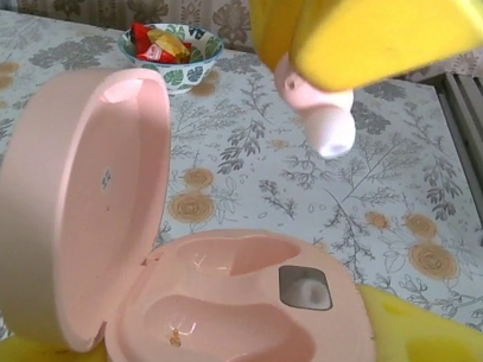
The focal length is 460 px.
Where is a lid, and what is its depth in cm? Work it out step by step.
Pixel: (80, 191)
Opposite edges: (48, 342), (106, 70)
Apparent size = √((106 − 48)² + (342 − 70)²) = 278 px
Real size ≈ 3.5 cm
Distance from the camera = focal length × real size ÷ apparent size = 460 × 3.5 ÷ 278 = 5.8 cm
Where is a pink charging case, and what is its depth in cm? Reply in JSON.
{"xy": [233, 330], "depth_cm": 7.0}
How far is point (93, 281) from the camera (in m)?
0.065
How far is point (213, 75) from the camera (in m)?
0.608
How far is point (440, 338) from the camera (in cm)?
6.8
